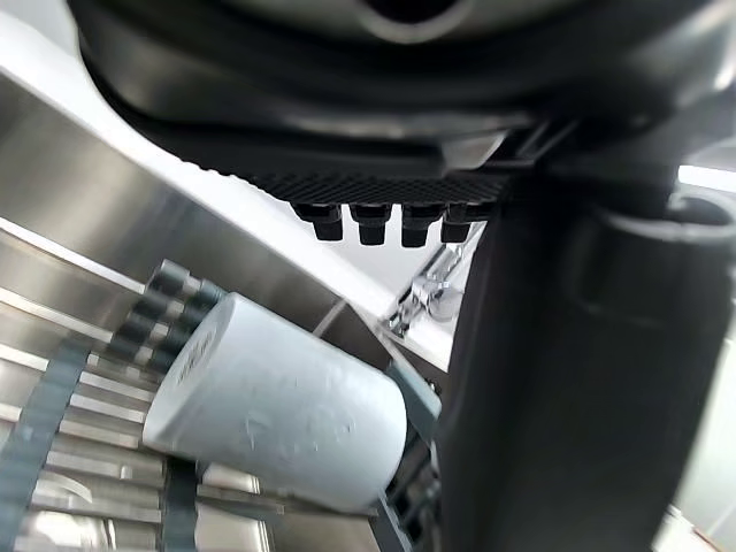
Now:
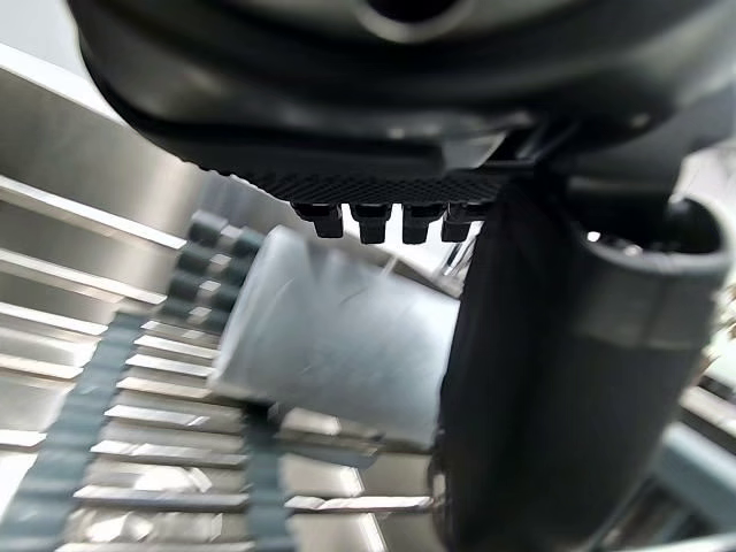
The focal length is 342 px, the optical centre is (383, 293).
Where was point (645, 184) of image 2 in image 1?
on the gripper
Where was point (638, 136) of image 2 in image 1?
on the gripper
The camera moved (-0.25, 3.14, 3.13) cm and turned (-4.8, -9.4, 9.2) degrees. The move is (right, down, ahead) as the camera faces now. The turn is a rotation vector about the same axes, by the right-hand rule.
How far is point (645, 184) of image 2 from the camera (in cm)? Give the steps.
Same point in image 1: it moves with the camera, so can't triangulate
Depth: about 5.2 cm
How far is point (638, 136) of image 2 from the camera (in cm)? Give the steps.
Same point in image 1: it moves with the camera, so can't triangulate
Depth: about 4.9 cm
